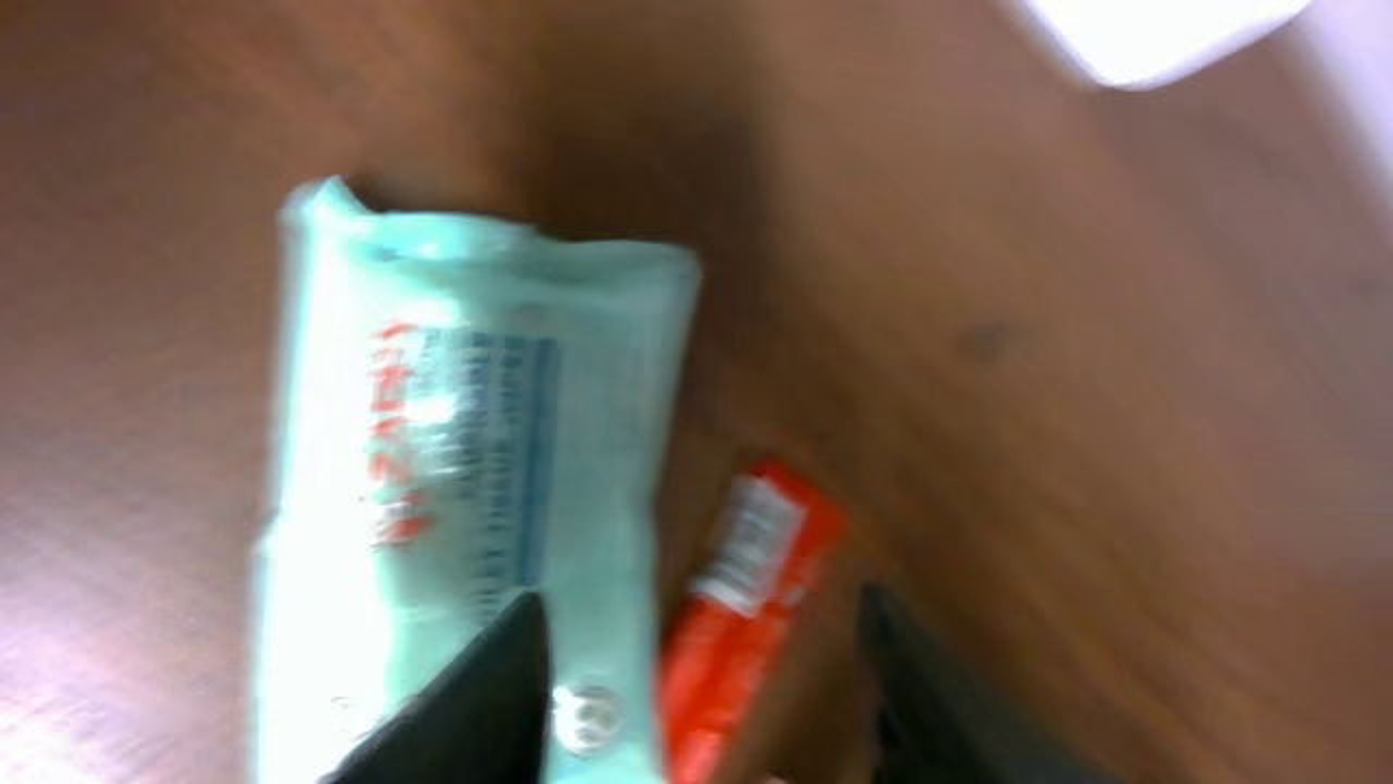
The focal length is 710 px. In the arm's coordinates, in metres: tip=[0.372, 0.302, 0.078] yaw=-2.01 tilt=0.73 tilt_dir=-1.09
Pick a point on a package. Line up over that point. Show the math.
Package: pixel (486, 338)
Where the gripper would land: (548, 585)
Error right in the image ≈ -0.017 m
Error up in the image ≈ 0.051 m
Image right, in the arm's axes = (cos(yaw), sin(yaw)) = (cos(-2.01), sin(-2.01)) = (-0.425, -0.905)
Image up, in the arm's axes = (-sin(yaw), cos(yaw)) = (0.905, -0.425)
Move = error right * image right + error up * image up = -0.017 * (-0.425, -0.905) + 0.051 * (0.905, -0.425) = (0.053, -0.006) m
Goal = tip + move = (0.372, 0.302) + (0.053, -0.006) = (0.425, 0.296) m
Distance to move = sqrt(0.053^2 + (-0.006)^2) = 0.053 m
Already lined up (within 0.02 m)? 0.053 >= 0.02, so no
